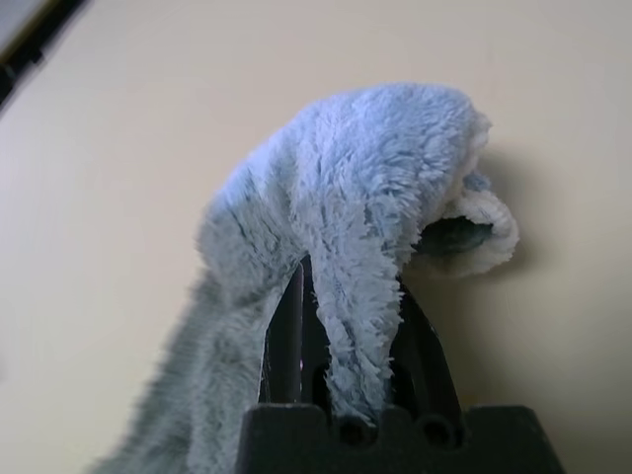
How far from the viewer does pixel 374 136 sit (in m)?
0.10

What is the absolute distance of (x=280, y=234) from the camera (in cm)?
11.5

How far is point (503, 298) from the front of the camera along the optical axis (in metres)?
0.11

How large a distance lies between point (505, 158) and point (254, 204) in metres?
0.09

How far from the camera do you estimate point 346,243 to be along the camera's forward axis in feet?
0.29

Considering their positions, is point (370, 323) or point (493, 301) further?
point (493, 301)

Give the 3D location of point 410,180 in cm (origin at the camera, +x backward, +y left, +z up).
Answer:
(-9.0, -2.3, 1.3)

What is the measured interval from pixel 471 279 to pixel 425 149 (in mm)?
47

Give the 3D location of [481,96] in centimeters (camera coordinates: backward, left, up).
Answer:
(-14.5, -6.4, 5.3)

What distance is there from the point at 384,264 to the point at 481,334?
47 mm

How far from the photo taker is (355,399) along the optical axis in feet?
0.25

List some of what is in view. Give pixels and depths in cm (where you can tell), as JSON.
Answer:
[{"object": "light blue-grey terry rag", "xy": [345, 208], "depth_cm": 9.2}, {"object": "pale cream tabletop", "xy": [118, 149]}]

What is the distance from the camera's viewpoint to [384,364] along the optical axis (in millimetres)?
76

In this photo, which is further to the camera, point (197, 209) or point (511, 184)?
point (197, 209)

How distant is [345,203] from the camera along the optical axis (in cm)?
9.2

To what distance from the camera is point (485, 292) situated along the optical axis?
11.6cm

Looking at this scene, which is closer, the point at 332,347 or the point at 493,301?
the point at 332,347
